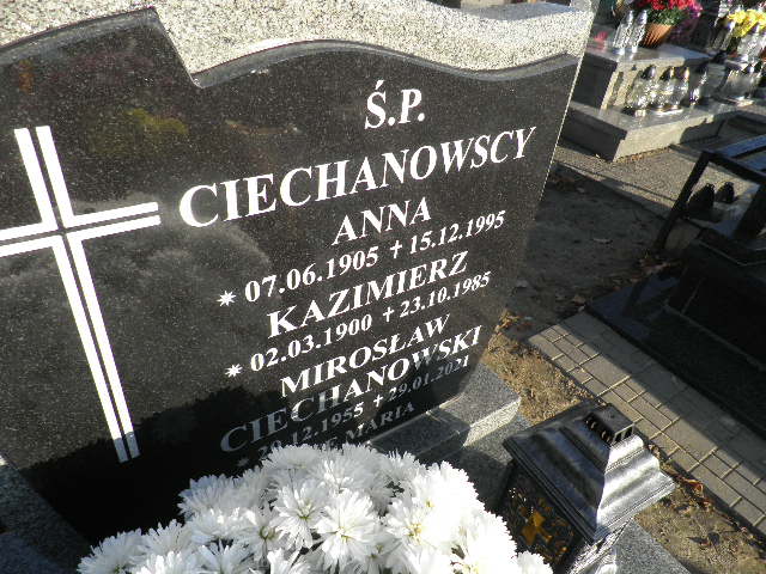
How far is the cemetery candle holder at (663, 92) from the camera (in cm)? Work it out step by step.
Edge pixels: (671, 66), (657, 111)
True size ~ 34.1 cm
Size in pixels = sqrt((671 - 657)**2 + (111 - 66)**2) = 47 px
Focal length ~ 530 px
Depth = focal length * true size / size in pixels = 530 * 34.1 / 47 = 384.5 cm
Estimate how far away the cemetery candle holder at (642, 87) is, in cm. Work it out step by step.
Edge pixels: (653, 65), (631, 115)
True size ~ 38.7 cm
Size in pixels = sqrt((653 - 631)**2 + (115 - 65)**2) = 55 px
Depth = focal length * true size / size in pixels = 530 * 38.7 / 55 = 372.9 cm
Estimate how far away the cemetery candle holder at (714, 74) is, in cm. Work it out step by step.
Edge pixels: (718, 54), (709, 102)
True size ~ 38.5 cm
Size in pixels = sqrt((718 - 709)**2 + (102 - 54)**2) = 49 px
Depth = focal length * true size / size in pixels = 530 * 38.5 / 49 = 416.4 cm
